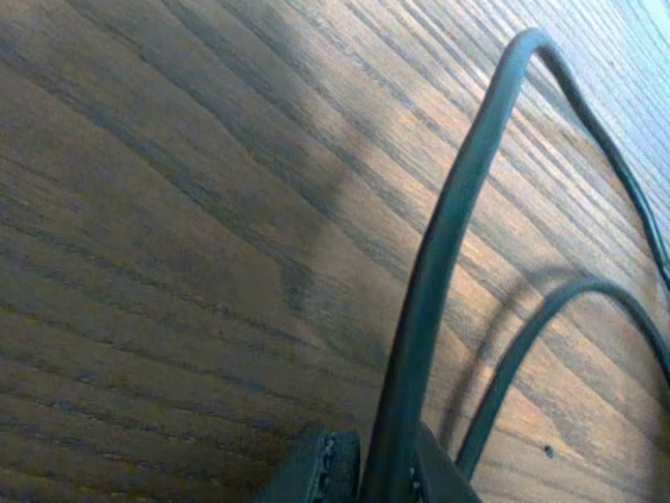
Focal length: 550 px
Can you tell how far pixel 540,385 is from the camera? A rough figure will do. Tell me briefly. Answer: That's 0.15m.
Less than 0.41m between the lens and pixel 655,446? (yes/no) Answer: yes
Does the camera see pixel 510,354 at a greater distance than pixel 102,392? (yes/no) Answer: yes
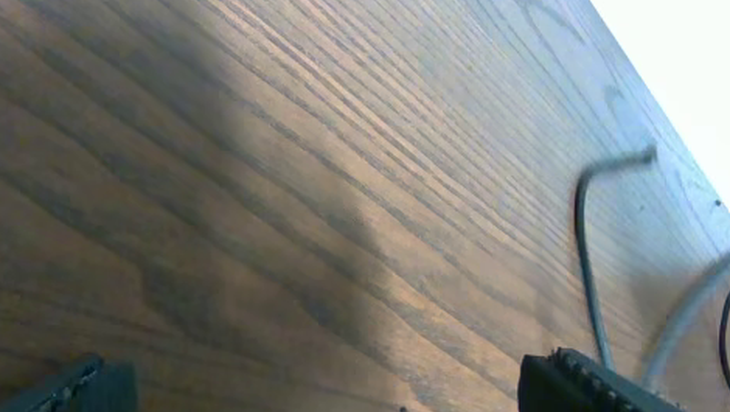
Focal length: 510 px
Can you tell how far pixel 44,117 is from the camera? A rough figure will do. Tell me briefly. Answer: That's 0.10m.
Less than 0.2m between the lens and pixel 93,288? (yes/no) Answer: yes
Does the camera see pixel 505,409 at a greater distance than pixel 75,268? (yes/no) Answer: yes
